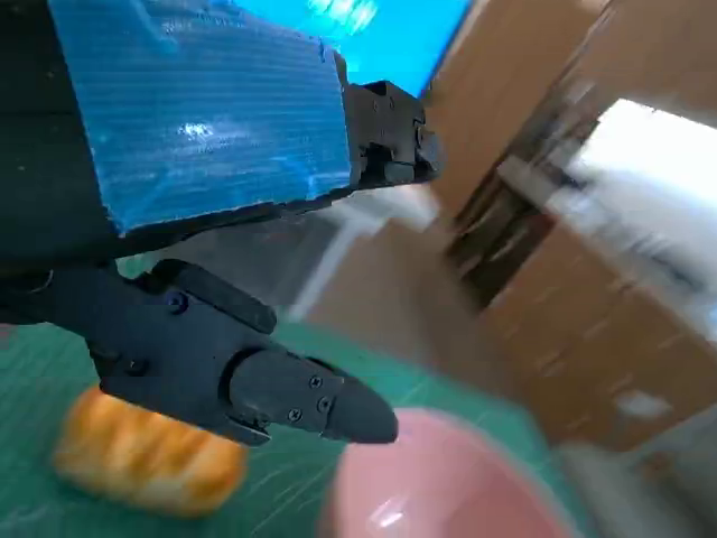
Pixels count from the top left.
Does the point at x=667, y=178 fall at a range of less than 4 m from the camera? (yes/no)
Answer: yes
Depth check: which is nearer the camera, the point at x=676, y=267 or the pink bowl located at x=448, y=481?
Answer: the pink bowl located at x=448, y=481
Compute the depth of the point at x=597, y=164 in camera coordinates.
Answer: 2.59 m
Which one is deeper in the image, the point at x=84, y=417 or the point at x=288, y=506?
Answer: the point at x=288, y=506
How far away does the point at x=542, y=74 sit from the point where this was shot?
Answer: 2.87 m
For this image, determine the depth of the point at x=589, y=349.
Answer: 1.84 m
